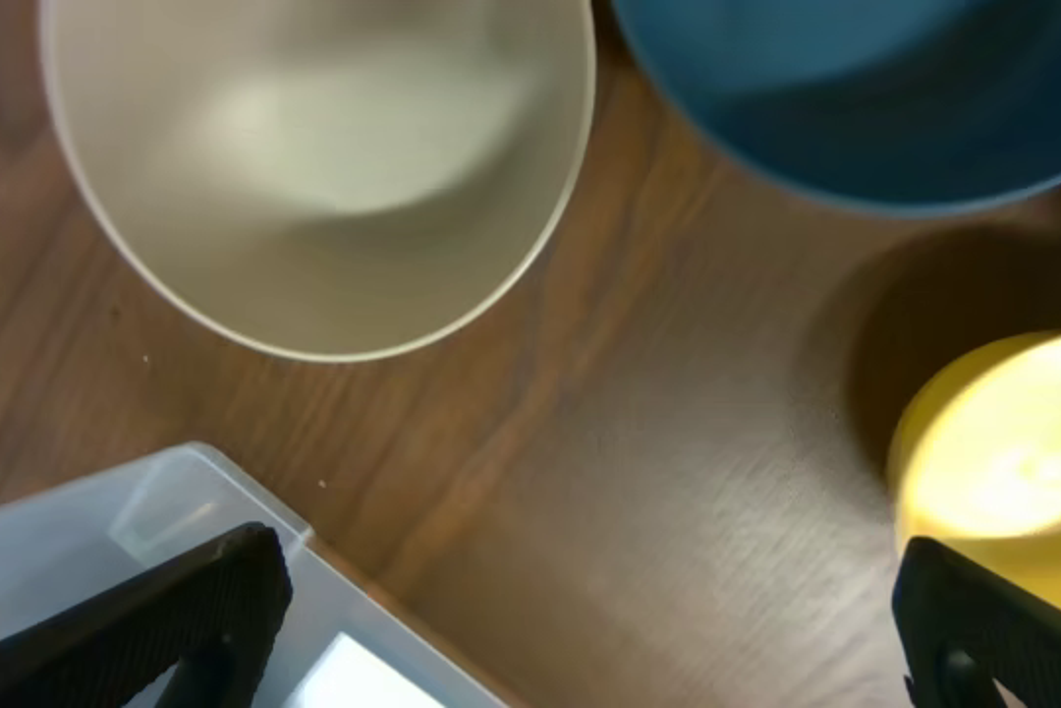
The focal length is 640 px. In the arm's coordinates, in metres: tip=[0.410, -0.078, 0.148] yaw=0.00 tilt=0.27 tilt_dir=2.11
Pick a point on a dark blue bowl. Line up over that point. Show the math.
Dark blue bowl: at (912, 107)
Going straight down, the gripper lands at: (640, 361)
Error right in the picture: about 0.090 m
Error up in the picture: about 0.092 m
Picture right, in the arm's axes = (cos(yaw), sin(yaw)) = (cos(0.00), sin(0.00)) = (1.000, 0.000)
Picture up, in the arm's axes = (-sin(yaw), cos(yaw)) = (0.000, 1.000)
Move = error right * picture right + error up * picture up = 0.090 * (1.000, 0.000) + 0.092 * (0.000, 1.000) = (0.090, 0.092) m
Target = tip + move = (0.410, -0.078) + (0.090, 0.092) = (0.500, 0.014) m
Distance to move = sqrt(0.090^2 + 0.092^2) = 0.129 m
Lined up before the move (within 0.02 m)? 0.129 >= 0.02, so no
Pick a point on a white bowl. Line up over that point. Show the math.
White bowl: at (323, 146)
Going straight down, the gripper lands at: (640, 361)
Error right in the picture: about -0.124 m
Error up in the picture: about 0.082 m
Picture right, in the arm's axes = (cos(yaw), sin(yaw)) = (cos(0.00), sin(0.00)) = (1.000, 0.000)
Picture up, in the arm's axes = (-sin(yaw), cos(yaw)) = (0.000, 1.000)
Move = error right * picture right + error up * picture up = -0.124 * (1.000, 0.000) + 0.082 * (0.000, 1.000) = (-0.124, 0.082) m
Target = tip + move = (0.410, -0.078) + (-0.124, 0.082) = (0.286, 0.004) m
Distance to move = sqrt((-0.124)^2 + 0.082^2) = 0.149 m
Lined up before the move (within 0.02 m)? 0.149 >= 0.02, so no
